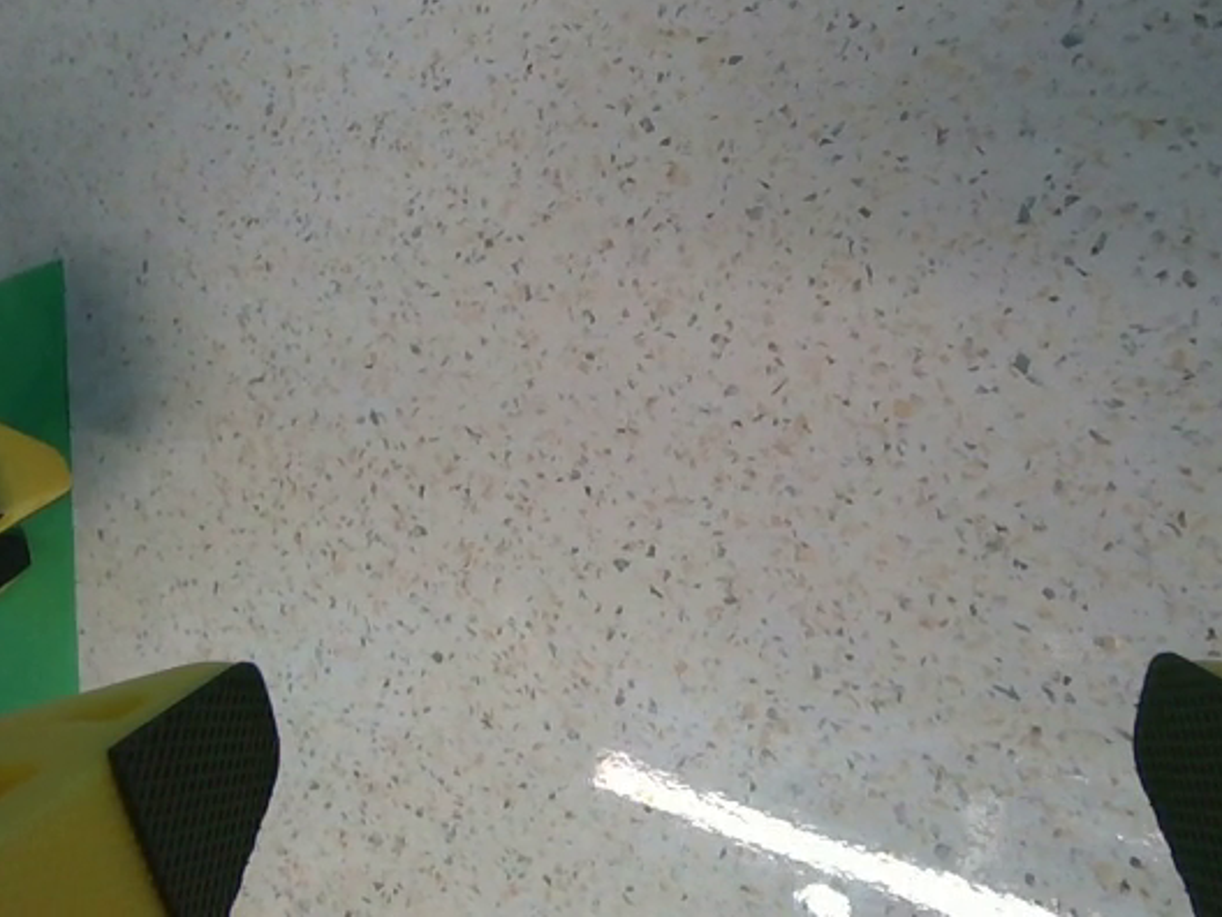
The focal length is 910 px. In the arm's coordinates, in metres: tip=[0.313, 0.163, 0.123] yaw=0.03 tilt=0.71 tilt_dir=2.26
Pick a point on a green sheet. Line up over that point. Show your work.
Green sheet: at (12, 661)
Going straight down, the gripper lands at: (955, 568)
Error right in the image ≈ -0.380 m
Error up in the image ≈ -0.059 m
Image right, in the arm's axes = (cos(yaw), sin(yaw)) = (cos(0.03), sin(0.03)) = (1.000, 0.030)
Image up, in the arm's axes = (-sin(yaw), cos(yaw)) = (-0.030, 1.000)
Move = error right × image right + error up × image up = -0.380 × (1.000, 0.030) + (-0.059) × (-0.030, 1.000) = (-0.378, -0.070) m
Goal = tip + move = (0.313, 0.163) + (-0.378, -0.070) = (-0.065, 0.093) m
Length of the move = √((-0.378)² + (-0.070)²) = 0.384 m
Lined up before moving (within 0.02 m)? 0.384 ≥ 0.02, so no
